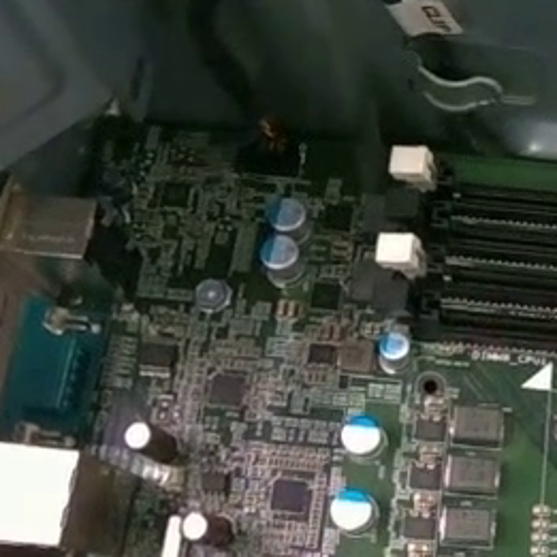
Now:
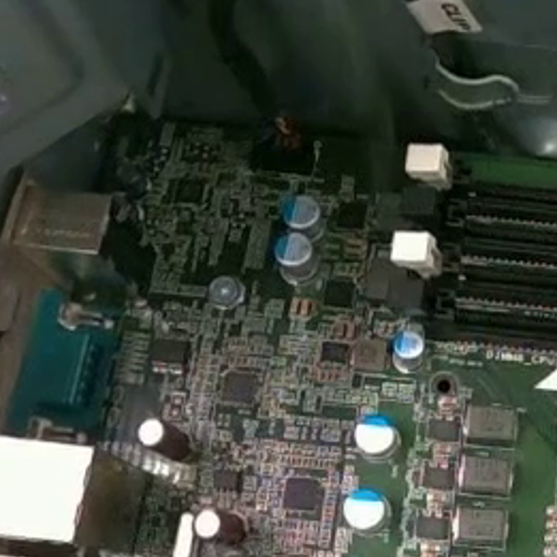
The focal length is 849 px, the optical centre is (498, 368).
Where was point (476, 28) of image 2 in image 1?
[458, 30]
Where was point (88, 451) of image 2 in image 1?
[74, 455]
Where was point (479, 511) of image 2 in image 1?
[466, 510]
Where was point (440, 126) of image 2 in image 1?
[425, 128]
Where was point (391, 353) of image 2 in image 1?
[377, 354]
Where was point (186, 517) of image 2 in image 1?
[174, 519]
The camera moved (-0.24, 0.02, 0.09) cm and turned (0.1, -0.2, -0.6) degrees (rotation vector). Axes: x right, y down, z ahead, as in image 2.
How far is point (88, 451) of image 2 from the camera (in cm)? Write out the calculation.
Match in image 1: (74, 455)
Lens distortion: small
Corrected for the turn = (74, 455) rotated by (-0.1, 0.2, 0.6) degrees = (77, 452)
Shift in x = 77 - 88 = -11 px
Pixels from centre = 77 - 498 = -421 px
Depth = (focal length * move right - pixels from centre * move ahead) / shift = (849 * (-0.24) - (-421) * 0.09) / (-11) = (-203.76 - (-37.89)) / (-11) = -165.87 / (-11) = 15.1 cm
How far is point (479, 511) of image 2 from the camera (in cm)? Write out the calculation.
Match in image 1: (466, 510)
Lens distortion: small
Corrected for the turn = (466, 510) rotated by (-0.1, 0.2, 0.6) degrees = (467, 511)
Shift in x = 467 - 479 = -12 px
Pixels from centre = 467 - 498 = -31 px
Depth = (focal length * move right - pixels from centre * move ahead) / shift = (849 * (-0.24) - (-31) * 0.09) / (-12) = (-203.76 - (-2.79)) / (-12) = -200.97 / (-12) = 16.7 cm
